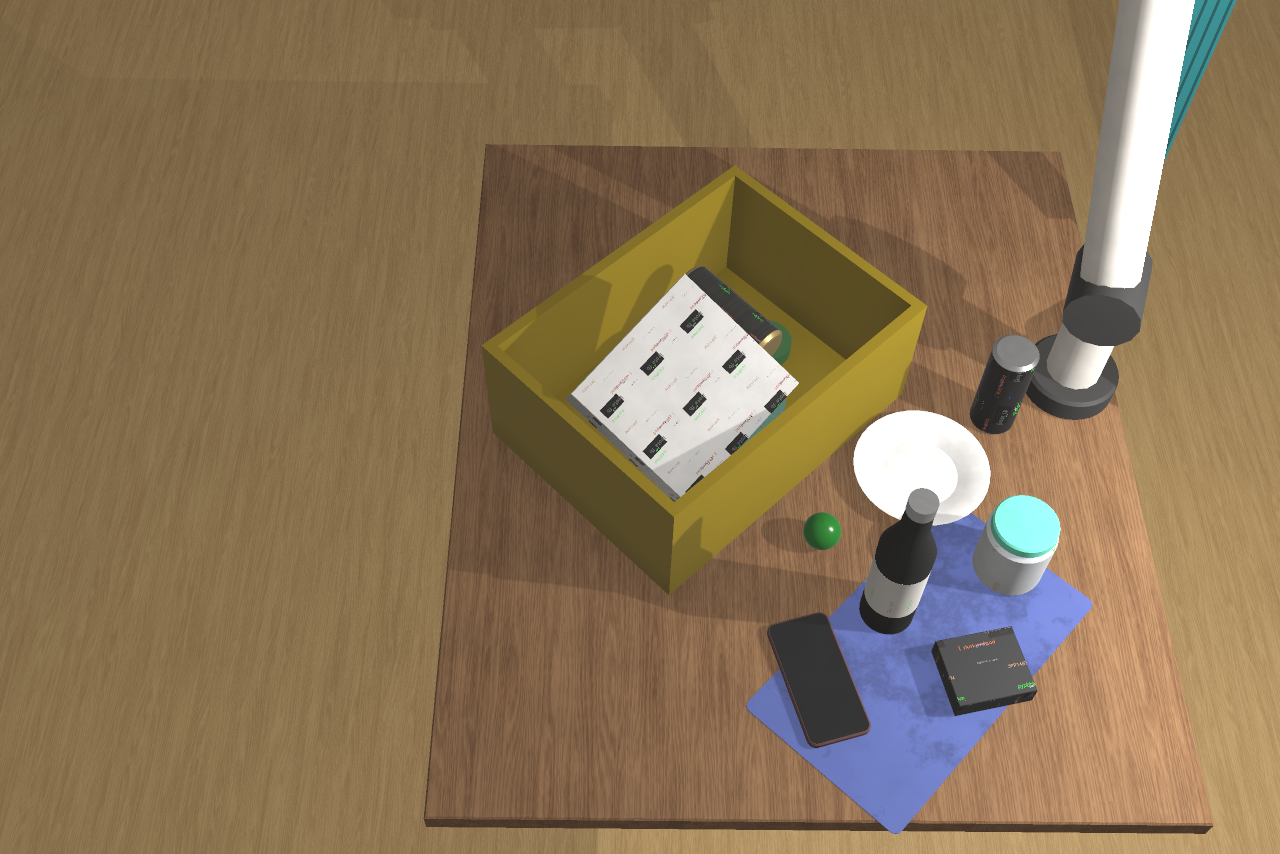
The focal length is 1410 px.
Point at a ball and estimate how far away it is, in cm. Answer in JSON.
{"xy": [822, 531], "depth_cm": 157.2}
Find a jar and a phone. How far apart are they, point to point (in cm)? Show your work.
Jar: pixel (1016, 545), depth ≈ 149.7 cm
Phone: pixel (818, 680), depth ≈ 150.4 cm
Gap across the image ≈ 25.4 cm
Depth gap = 150.4 - 149.7 = 0.7 cm
Distance = √(gap across the image² + depth gap²) = √(25.4² + 0.7²) = 25.4 cm
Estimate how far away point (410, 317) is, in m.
2.985
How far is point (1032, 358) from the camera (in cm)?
159.3
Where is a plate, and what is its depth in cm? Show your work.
Location: (921, 462)
Edges: (854, 456), (989, 477)
Span in pixels = √((989 - 854)² + (477 - 456)²) = 137 px
True span ≈ 15.7 cm
Distance from the camera = focal length × true span / span in pixels = 1410 × 15.7 / 137 = 161.6 cm
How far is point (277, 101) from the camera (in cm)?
334.6
